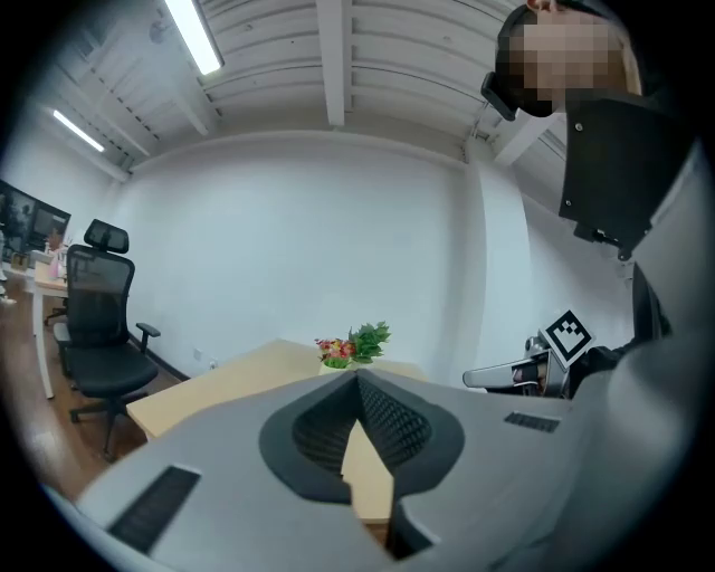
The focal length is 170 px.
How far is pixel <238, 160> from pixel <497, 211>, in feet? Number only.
8.0
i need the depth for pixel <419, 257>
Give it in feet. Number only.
4.2
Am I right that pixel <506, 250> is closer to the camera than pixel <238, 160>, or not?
yep
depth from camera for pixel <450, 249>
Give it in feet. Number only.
4.3
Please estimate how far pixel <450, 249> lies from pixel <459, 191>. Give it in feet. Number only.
2.0
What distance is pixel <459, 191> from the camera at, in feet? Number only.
4.4
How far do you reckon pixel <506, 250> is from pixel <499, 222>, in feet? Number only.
0.8
